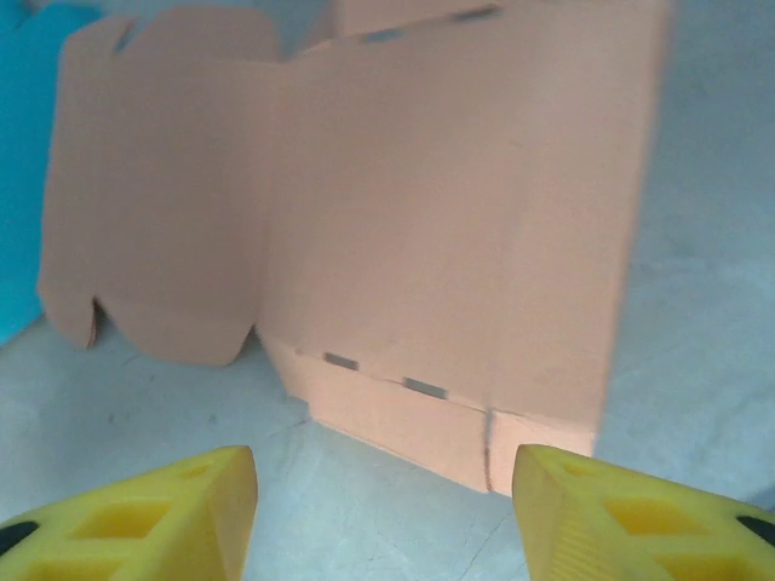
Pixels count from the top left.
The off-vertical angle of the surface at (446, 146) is 48 degrees.
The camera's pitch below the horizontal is 78 degrees.
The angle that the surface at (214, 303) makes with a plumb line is 69 degrees.
